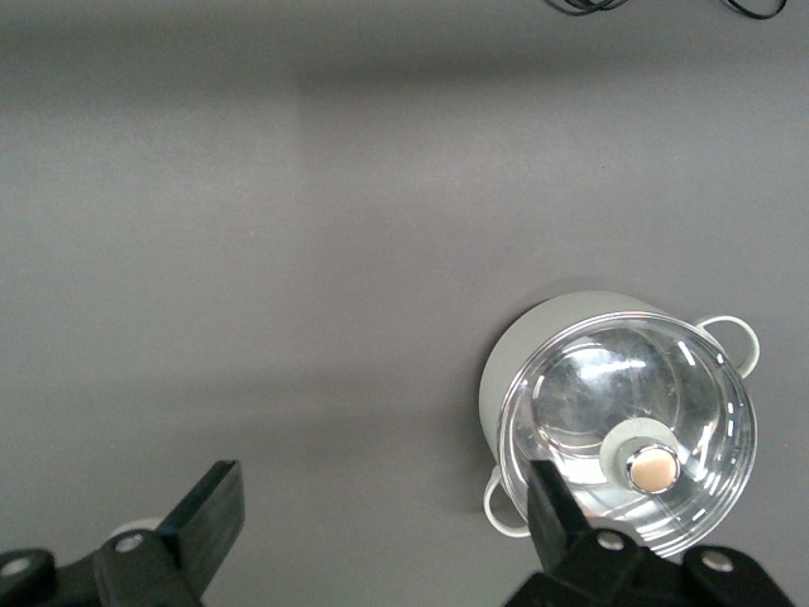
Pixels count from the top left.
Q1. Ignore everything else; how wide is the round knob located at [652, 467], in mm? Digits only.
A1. 44

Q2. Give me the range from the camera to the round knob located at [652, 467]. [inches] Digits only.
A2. 15.9

